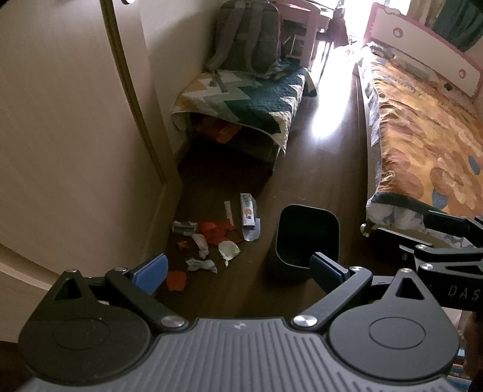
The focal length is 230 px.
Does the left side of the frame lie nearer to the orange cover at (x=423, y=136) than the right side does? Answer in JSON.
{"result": "no"}
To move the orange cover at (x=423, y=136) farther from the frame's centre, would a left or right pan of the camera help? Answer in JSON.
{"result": "left"}
